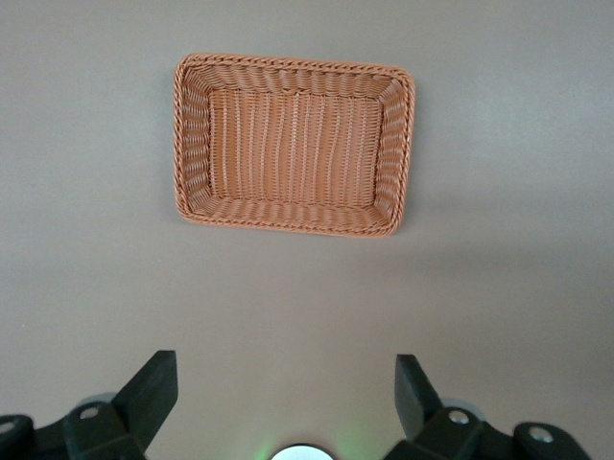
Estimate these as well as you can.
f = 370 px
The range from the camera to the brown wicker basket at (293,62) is 52.0 cm.
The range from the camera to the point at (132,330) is 68.2 cm.
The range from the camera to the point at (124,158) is 62.0 cm.
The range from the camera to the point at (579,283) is 63.4 cm.
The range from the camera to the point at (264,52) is 57.9 cm.
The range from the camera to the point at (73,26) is 58.1 cm.
